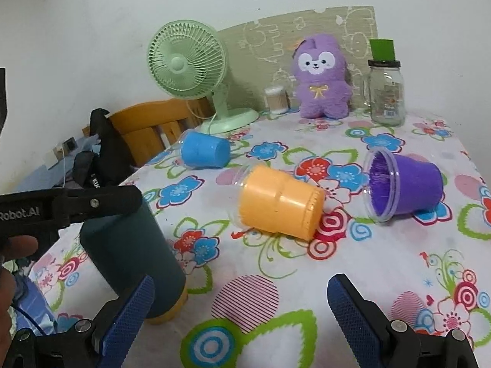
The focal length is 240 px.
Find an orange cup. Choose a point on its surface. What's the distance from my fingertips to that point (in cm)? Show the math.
Where the fingertips would meet: pixel (242, 276), depth ≈ 12.9 cm
Orange cup: pixel (279, 203), depth ≈ 21.2 cm
Ahead = object depth − fingertip depth = 21.2 − 12.9 = 8.3 cm
Right of the fingertips ≈ 3.4 cm
Down from the fingertips ≈ -4.4 cm
Total distance = √(ahead² + right² + down²) = √(8.3² + 3.4² + (-4.4)²) = 10.0 cm
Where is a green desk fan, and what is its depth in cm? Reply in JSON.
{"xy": [188, 72], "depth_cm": 47.6}
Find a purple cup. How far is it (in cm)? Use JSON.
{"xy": [405, 187], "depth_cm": 17.7}
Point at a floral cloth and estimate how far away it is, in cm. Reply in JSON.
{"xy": [377, 276], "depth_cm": 17.5}
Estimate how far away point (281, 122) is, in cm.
55.3
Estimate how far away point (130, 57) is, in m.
0.735
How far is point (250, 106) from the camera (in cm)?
69.6
